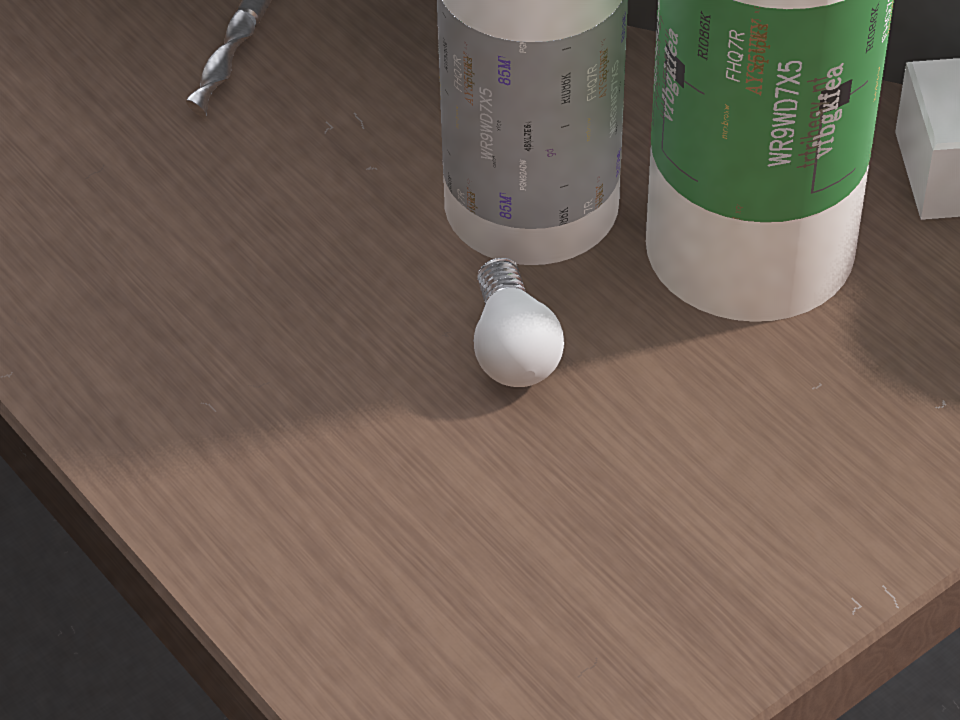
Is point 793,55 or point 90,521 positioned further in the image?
point 90,521

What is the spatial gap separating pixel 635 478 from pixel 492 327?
55mm

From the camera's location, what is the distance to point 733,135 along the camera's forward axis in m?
0.635

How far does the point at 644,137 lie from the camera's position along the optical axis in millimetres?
736

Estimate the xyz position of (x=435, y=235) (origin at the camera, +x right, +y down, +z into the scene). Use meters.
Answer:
(-0.013, -0.036, 0.711)

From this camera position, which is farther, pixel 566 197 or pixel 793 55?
pixel 566 197

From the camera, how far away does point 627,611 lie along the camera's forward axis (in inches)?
24.58

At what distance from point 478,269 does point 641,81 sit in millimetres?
92

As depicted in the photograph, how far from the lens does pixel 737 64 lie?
617 mm

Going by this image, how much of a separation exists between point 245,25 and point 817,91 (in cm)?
21.4

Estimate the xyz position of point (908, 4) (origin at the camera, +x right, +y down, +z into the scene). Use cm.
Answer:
(12.6, -10.5, 72.6)

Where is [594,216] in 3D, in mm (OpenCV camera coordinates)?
(32, -41, 698)

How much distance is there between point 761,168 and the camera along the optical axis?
2.106 ft

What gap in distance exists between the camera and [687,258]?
0.679 meters

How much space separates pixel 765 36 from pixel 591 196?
9.7 cm

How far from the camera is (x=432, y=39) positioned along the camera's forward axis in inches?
30.13

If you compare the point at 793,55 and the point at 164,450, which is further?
the point at 164,450

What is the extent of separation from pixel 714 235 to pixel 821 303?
45mm

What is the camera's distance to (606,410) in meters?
0.667

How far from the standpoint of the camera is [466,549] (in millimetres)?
638
